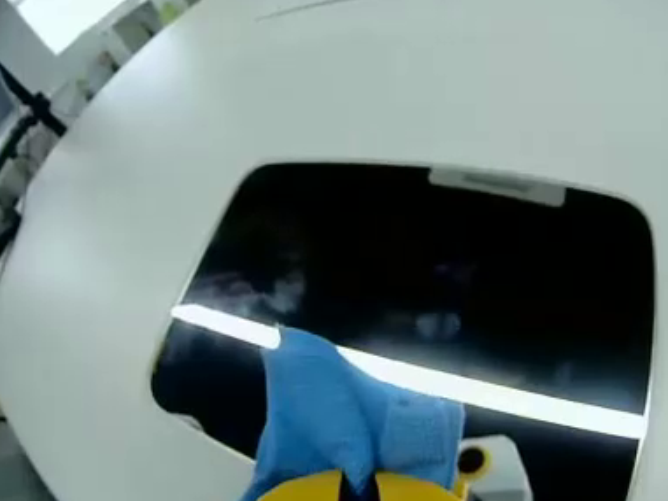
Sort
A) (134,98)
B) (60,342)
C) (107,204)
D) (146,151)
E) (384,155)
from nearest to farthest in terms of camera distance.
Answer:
(384,155), (60,342), (107,204), (146,151), (134,98)

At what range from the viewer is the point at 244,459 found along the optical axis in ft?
0.443

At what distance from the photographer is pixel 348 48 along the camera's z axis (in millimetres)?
299

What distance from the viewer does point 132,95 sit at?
488 millimetres

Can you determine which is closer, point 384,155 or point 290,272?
point 290,272

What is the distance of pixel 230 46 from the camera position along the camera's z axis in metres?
0.422

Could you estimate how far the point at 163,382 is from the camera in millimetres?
169

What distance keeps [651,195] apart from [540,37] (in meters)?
0.175

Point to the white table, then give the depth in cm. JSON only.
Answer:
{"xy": [497, 72], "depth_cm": 21.8}

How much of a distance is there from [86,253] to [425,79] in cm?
30.9

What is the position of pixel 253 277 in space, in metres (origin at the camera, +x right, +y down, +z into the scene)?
(-0.041, 0.013, 0.183)

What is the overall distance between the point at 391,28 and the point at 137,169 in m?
0.271

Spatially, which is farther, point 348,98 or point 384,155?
point 348,98

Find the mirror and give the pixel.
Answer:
(426, 300)

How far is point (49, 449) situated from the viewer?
0.183 metres

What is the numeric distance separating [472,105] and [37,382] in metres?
0.387

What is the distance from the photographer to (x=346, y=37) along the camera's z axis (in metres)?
0.314

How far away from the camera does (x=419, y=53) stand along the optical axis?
0.258m

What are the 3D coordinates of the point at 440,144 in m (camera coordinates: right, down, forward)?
(0.059, -0.061, 0.195)
